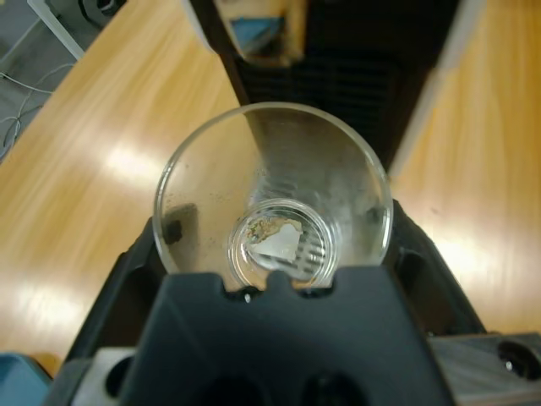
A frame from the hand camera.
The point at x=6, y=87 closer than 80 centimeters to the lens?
Nope.

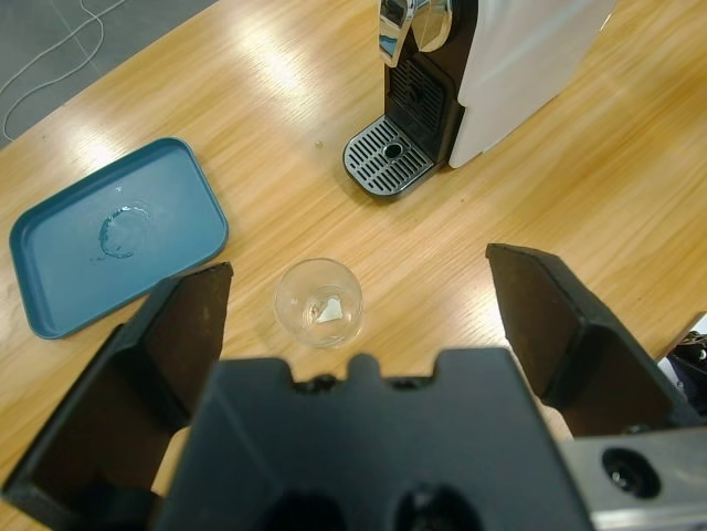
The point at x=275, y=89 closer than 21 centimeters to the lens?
Nope.

